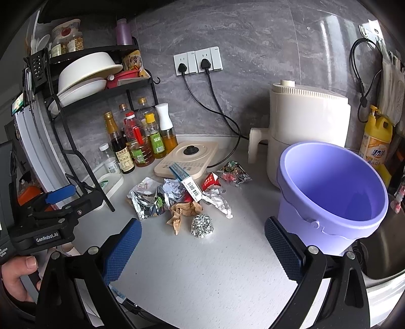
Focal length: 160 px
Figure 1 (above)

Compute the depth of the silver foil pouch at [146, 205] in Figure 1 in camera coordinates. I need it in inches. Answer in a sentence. The range from the camera to the silver foil pouch at [146, 205] in Figure 1 is 13.8 in.
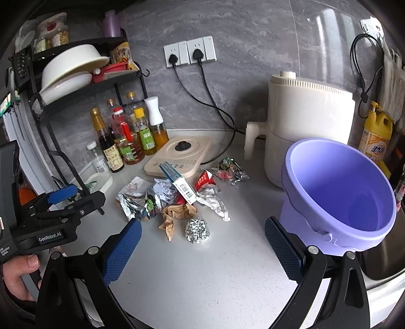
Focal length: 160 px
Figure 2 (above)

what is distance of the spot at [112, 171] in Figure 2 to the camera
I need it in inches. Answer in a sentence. In camera coordinates, the spot at [112, 171] in Figure 2 has a depth of 20.3 in.
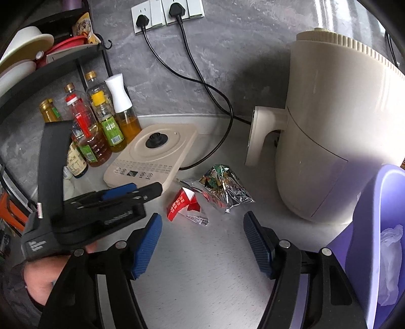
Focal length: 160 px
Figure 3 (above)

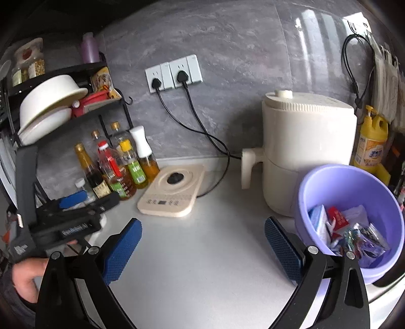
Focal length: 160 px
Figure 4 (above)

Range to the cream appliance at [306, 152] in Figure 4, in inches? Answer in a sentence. The range from the camera to the cream appliance at [306, 152] in Figure 4 is 8.6 in.
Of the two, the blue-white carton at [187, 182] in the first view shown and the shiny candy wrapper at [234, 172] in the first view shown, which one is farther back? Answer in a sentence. Between the blue-white carton at [187, 182] in the first view shown and the shiny candy wrapper at [234, 172] in the first view shown, the more distant from the lens is the shiny candy wrapper.
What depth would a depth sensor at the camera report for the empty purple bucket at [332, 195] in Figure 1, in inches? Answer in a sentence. The depth at the empty purple bucket at [332, 195] in Figure 1 is 9.4 in.
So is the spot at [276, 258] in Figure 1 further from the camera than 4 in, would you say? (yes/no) Yes
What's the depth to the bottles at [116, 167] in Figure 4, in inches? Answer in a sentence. The image puts the bottles at [116, 167] in Figure 4 at a depth of 17.4 in.
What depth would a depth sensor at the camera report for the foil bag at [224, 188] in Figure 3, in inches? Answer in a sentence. Seen from the camera, the foil bag at [224, 188] in Figure 3 lies at a depth of 8.6 in.
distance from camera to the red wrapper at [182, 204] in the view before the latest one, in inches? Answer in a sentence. The distance between the lens and the red wrapper at [182, 204] in the view before the latest one is 9.4 in.
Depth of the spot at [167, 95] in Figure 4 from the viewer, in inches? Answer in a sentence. The spot at [167, 95] in Figure 4 lies at roughly 17.4 in from the camera.
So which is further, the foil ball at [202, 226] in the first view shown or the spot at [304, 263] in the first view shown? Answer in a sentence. Looking at the foil ball at [202, 226] in the first view shown and the spot at [304, 263] in the first view shown, the one further back is the foil ball at [202, 226] in the first view shown.
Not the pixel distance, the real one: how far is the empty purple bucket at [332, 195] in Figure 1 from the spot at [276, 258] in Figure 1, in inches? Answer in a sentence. From the empty purple bucket at [332, 195] in Figure 1 to the spot at [276, 258] in Figure 1 it is 6.9 in.
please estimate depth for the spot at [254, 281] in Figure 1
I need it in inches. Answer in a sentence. Measured from the camera, the spot at [254, 281] in Figure 1 is 8.2 in away.
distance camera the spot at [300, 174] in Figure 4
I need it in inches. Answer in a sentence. The camera's distance to the spot at [300, 174] in Figure 4 comes out to 9.6 in.
